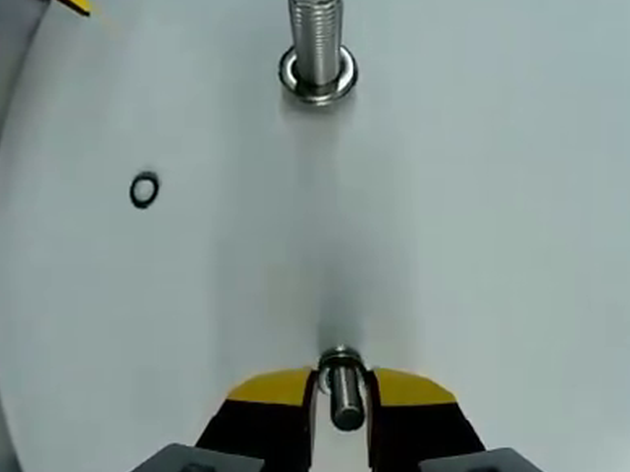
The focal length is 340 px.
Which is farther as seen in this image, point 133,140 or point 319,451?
point 133,140

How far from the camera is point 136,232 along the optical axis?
6.11 inches

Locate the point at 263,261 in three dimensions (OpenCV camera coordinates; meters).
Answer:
(-0.023, 0.012, 0.151)

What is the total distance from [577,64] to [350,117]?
167mm

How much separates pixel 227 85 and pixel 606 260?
231mm

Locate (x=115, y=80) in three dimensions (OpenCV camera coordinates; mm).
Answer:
(-123, -93, 168)

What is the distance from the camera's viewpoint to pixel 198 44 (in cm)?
16.7

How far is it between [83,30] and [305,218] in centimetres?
22.3

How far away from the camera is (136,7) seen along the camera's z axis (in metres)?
0.175

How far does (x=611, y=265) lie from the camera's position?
0.463ft

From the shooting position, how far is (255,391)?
0.286 ft

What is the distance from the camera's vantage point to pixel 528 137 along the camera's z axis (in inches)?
5.98

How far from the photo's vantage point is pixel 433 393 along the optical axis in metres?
0.086

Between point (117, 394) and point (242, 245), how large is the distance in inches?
4.25

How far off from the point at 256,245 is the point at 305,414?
0.088 metres

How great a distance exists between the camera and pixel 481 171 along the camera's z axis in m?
0.151

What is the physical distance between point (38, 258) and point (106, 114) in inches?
3.79

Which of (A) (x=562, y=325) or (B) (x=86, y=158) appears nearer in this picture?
(A) (x=562, y=325)

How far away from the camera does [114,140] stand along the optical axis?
163mm

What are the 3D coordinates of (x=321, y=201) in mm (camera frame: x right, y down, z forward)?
(3, -15, 153)
